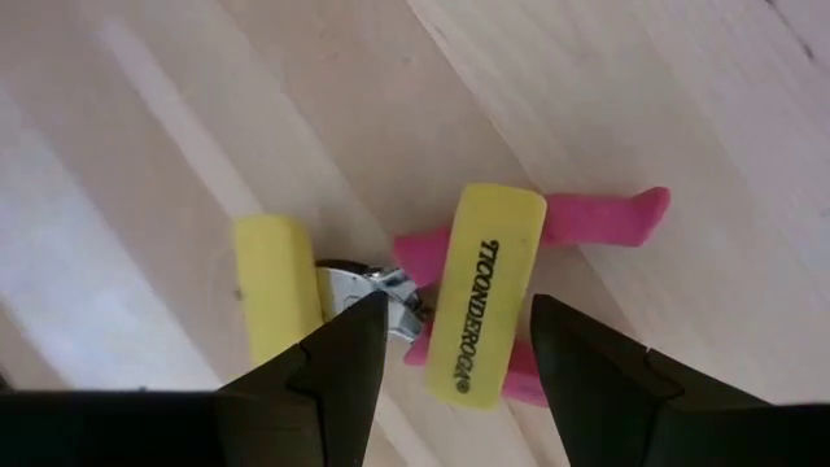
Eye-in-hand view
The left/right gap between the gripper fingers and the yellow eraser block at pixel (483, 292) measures 0.007 meters to the right.
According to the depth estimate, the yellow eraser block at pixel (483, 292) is 0.110 meters from the camera.
